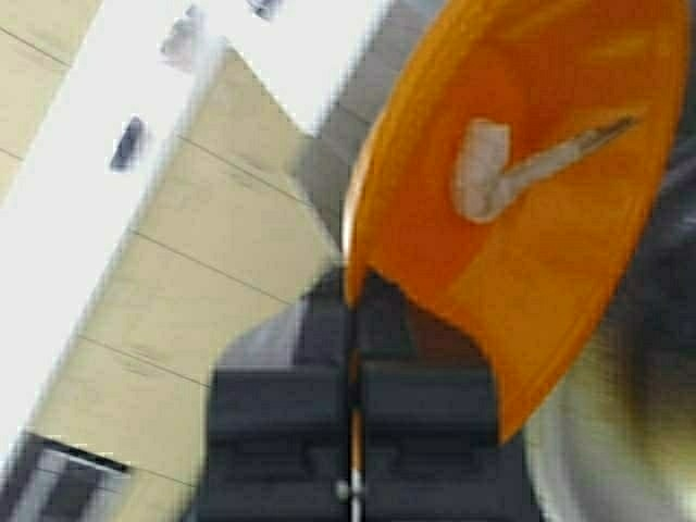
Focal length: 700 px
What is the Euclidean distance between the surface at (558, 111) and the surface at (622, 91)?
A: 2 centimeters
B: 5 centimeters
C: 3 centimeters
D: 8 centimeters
A

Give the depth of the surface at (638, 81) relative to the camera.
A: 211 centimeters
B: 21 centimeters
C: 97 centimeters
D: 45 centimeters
B

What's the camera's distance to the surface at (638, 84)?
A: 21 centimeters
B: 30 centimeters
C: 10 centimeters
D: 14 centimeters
A

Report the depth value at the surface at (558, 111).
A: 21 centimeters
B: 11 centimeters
A

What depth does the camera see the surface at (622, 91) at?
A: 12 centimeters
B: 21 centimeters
B

